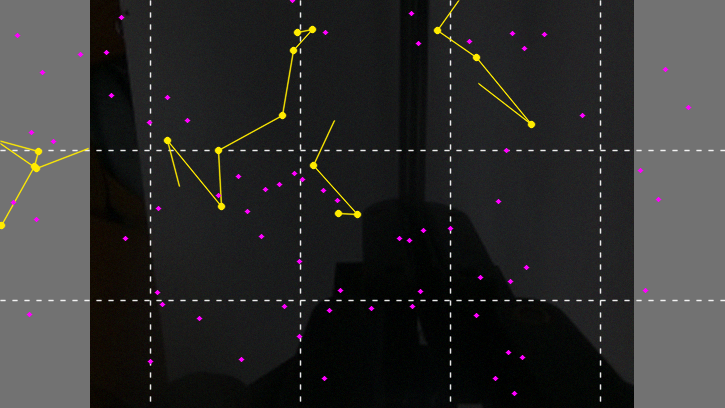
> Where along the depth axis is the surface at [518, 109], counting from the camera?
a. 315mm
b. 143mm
b
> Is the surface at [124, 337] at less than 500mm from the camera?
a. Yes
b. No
a
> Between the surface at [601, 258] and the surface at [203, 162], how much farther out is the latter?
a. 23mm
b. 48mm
a
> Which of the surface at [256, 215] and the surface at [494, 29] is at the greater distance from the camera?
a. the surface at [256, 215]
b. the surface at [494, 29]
a
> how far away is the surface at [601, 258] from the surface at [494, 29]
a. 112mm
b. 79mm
b
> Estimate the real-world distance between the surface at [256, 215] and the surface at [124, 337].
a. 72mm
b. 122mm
b
